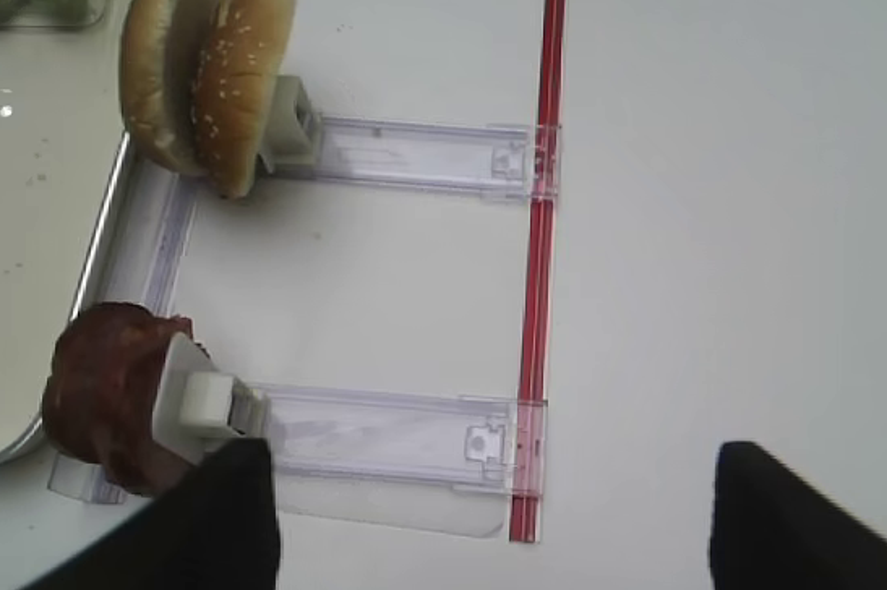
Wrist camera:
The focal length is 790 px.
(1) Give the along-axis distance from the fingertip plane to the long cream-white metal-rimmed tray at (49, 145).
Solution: Around 10.7 inches
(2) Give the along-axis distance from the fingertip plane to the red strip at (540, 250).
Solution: Around 9.4 inches
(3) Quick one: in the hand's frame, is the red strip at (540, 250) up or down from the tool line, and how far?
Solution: Down 1.7 inches
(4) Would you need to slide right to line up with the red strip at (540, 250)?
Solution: Yep
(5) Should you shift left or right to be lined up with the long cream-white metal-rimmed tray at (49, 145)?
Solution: Left
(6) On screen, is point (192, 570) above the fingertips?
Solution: Nope
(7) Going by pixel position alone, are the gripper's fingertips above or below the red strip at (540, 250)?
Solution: Below
